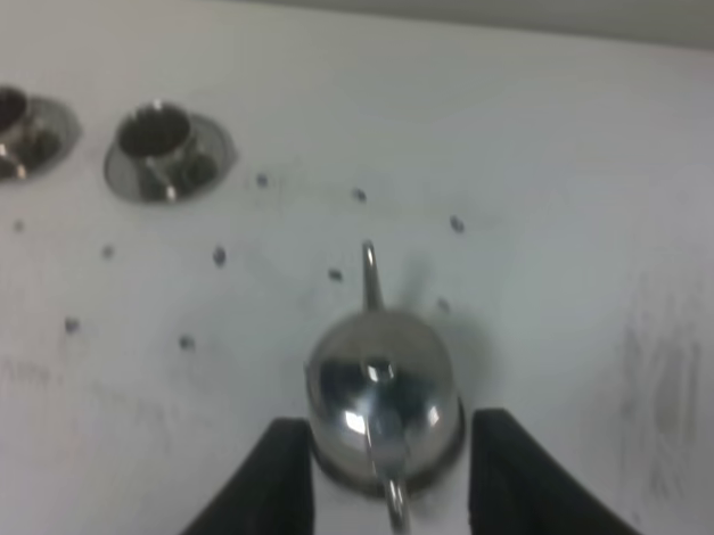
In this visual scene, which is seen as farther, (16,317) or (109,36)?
(109,36)

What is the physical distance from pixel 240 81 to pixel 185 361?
0.822ft

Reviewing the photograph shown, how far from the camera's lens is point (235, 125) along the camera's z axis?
1.820ft

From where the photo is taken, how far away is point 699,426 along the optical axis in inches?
16.10

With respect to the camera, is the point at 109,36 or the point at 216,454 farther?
the point at 109,36

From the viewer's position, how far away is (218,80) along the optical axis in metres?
0.583

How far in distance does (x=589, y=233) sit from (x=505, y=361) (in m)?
0.114

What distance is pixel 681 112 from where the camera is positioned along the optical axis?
52.8 cm

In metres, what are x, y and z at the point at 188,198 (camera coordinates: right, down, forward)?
(-0.126, -0.051, 0.520)

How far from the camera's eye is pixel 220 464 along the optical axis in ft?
1.368

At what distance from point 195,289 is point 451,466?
20.9 cm

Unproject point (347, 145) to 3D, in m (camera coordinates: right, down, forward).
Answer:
(-0.007, -0.094, 0.536)

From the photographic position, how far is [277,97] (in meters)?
0.568

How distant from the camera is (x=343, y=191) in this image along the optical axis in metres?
0.513

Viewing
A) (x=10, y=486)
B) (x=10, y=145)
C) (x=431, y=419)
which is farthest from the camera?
(x=10, y=145)

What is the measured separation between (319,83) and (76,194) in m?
0.209

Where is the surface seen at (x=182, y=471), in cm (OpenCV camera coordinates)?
(-10.4, 12.2, 41.7)

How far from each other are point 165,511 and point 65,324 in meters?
0.151

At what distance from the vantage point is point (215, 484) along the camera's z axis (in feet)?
1.348

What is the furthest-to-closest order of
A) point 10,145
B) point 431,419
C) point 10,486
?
point 10,145
point 10,486
point 431,419

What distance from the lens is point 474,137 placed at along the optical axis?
53.0cm

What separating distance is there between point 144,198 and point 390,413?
0.281 meters

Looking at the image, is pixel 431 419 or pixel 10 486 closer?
pixel 431 419
